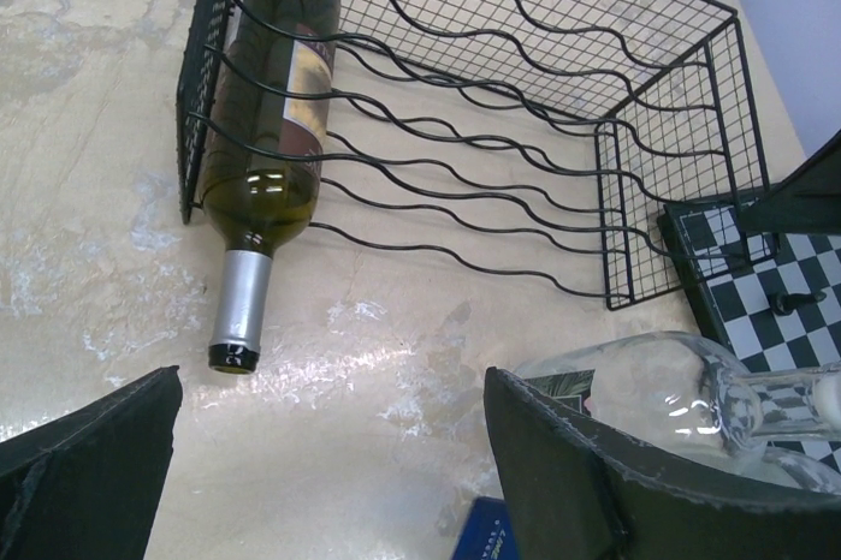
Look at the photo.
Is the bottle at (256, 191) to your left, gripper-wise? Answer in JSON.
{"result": true}
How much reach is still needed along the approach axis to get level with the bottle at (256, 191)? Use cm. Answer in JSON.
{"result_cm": 16.5}
